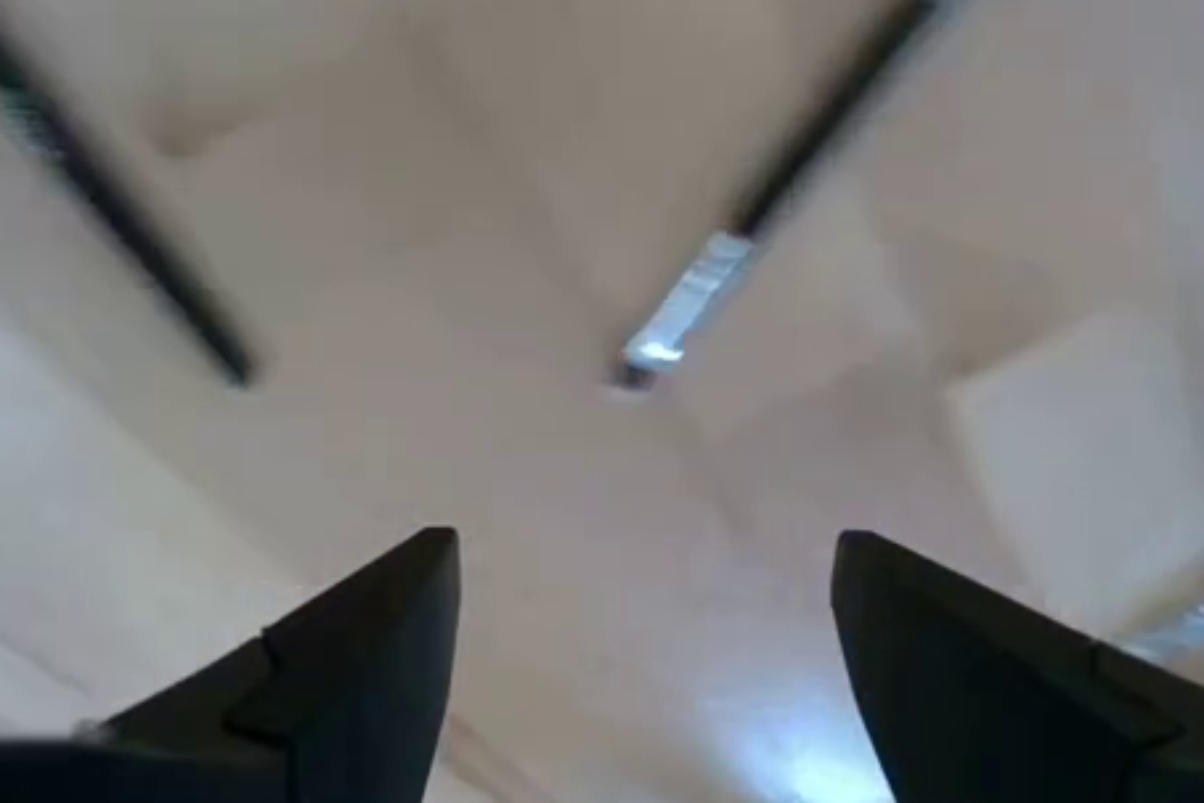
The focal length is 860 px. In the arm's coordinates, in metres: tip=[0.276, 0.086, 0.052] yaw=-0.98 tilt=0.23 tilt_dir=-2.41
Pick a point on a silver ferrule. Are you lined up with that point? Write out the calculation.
Silver ferrule: at (701, 284)
Where the gripper would land: (619, 326)
Offset right in the picture ≈ 0.015 m
Offset up in the picture ≈ 0.008 m
Picture right, in the arm's axes = (cos(yaw), sin(yaw)) = (cos(-0.98), sin(-0.98)) = (0.557, -0.830)
Picture up, in the arm's axes = (-sin(yaw), cos(yaw)) = (0.830, 0.557)
Move = offset right × picture right + offset up × picture up = 0.015 × (0.557, -0.830) + 0.008 × (0.830, 0.557) = (0.015, -0.008) m
Target = tip + move = (0.276, 0.086) + (0.015, -0.008) = (0.291, 0.078) m
Length of the move = √(0.015² + (-0.008)²) = 0.017 m
Lined up (within 0.02 m)? 0.017 < 0.02, so yes
